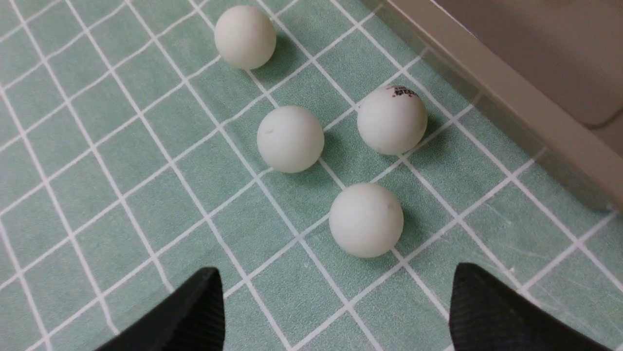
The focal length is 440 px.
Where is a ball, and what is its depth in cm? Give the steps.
Pixel: (366, 218)
Edges: (329, 220), (403, 220)
Size in pixels = 403 − 329 = 74 px
Real size ≈ 3.9 cm
Distance from the camera = focal length × real size ÷ size in pixels = 440 × 3.9 ÷ 74 = 23.2 cm
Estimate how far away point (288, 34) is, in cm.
31.2
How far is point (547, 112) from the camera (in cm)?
16.9
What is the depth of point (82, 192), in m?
0.294
